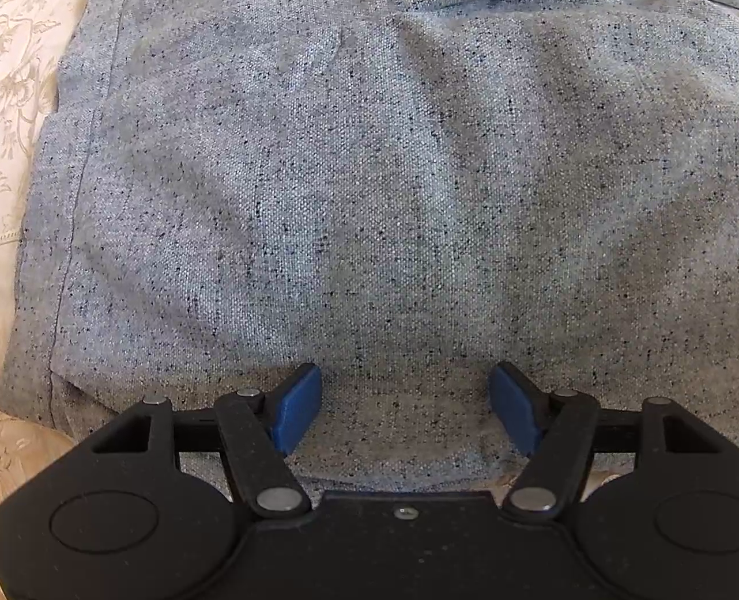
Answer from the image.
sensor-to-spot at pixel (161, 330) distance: 16 cm
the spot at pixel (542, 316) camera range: 14 cm
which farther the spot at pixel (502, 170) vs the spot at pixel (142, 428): The spot at pixel (502, 170)
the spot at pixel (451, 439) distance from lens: 14 cm
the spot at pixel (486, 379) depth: 14 cm
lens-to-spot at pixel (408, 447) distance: 14 cm
